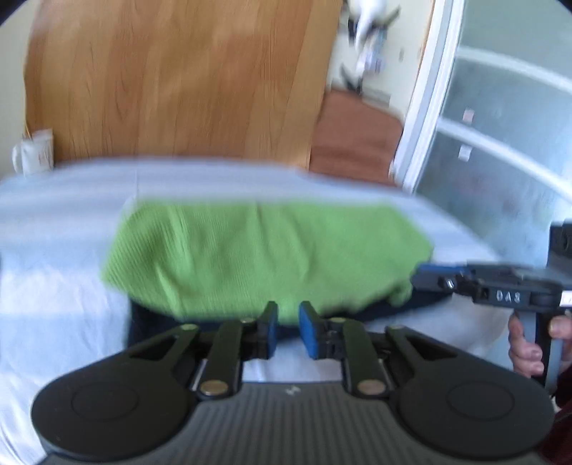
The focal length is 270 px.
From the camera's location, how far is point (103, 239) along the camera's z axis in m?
0.268

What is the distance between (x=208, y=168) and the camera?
0.542 meters

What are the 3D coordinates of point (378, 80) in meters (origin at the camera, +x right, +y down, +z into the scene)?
(0.268, -0.504, 0.686)

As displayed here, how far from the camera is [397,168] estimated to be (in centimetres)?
88.5

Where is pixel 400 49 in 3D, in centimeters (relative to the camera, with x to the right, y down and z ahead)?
(35.1, -62.8, 64.1)

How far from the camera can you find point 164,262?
0.681 feet

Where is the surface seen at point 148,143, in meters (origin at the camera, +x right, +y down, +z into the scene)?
(-0.331, -0.231, 0.521)

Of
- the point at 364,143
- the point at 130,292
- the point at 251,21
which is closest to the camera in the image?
the point at 130,292

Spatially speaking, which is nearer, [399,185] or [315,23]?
[315,23]

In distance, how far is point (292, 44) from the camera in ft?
1.709

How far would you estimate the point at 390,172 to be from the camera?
891 mm

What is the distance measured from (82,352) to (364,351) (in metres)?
0.214

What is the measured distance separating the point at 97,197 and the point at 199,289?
298 millimetres

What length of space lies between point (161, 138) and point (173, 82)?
135mm

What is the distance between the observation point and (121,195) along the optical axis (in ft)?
1.196

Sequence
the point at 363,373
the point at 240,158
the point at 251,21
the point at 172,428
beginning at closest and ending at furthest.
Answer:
the point at 172,428 → the point at 363,373 → the point at 251,21 → the point at 240,158

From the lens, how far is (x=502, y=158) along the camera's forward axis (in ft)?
1.796

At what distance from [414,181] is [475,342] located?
28.11 inches

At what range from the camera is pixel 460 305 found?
31.1 centimetres

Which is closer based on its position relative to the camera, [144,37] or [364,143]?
[144,37]

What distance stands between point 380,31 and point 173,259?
2.534 feet

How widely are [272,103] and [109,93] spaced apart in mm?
396

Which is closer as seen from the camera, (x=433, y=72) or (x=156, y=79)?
(x=156, y=79)
